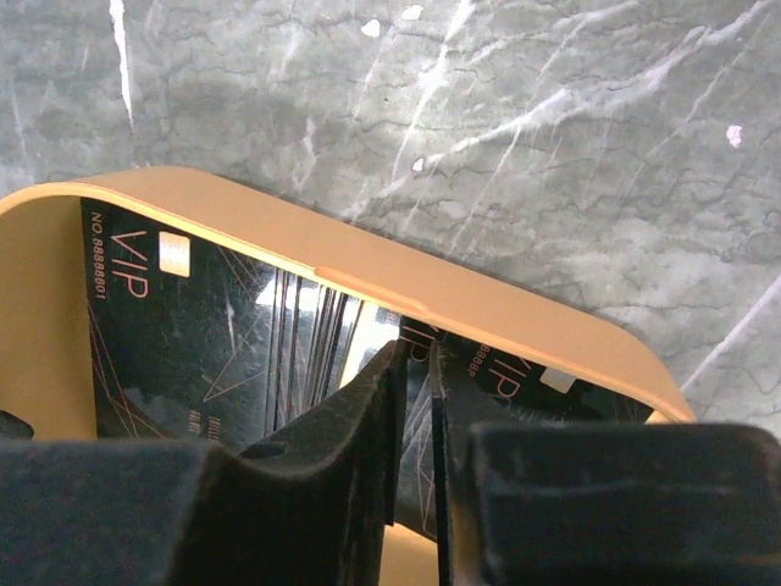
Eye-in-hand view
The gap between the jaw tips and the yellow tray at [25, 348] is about ten centimetres.
